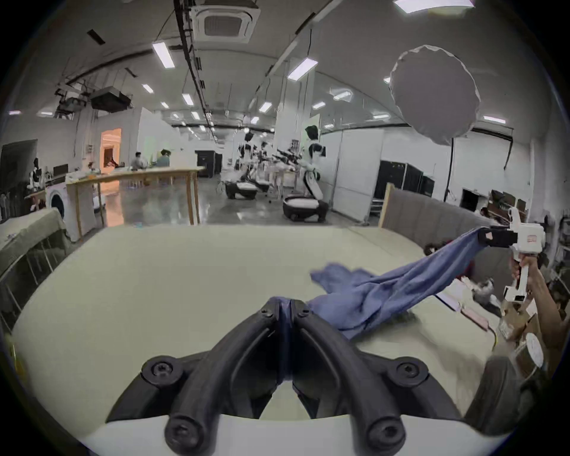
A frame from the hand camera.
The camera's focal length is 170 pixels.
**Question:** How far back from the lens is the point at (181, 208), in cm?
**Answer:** About 269.1 cm.

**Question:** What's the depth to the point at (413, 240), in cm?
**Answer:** About 95.5 cm.

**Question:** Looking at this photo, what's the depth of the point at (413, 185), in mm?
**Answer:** About 3503 mm.

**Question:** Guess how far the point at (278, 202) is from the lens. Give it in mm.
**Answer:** About 3747 mm.

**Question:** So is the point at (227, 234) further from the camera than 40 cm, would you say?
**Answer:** Yes.

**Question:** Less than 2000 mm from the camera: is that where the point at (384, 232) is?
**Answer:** Yes.

